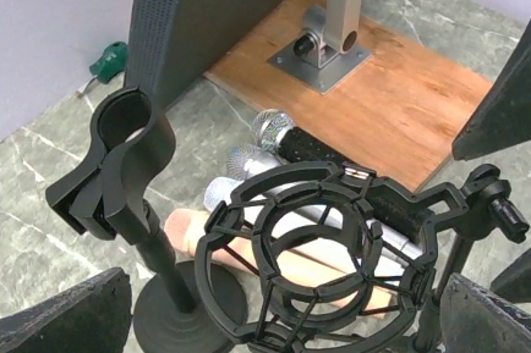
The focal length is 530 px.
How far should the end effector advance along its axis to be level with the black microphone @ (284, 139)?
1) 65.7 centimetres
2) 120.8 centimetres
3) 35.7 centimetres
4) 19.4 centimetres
3) 35.7 centimetres
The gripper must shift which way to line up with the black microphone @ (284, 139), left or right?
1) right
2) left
2) left
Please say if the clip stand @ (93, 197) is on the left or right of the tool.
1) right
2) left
2) left
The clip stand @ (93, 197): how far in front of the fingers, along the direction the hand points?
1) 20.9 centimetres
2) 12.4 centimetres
2) 12.4 centimetres
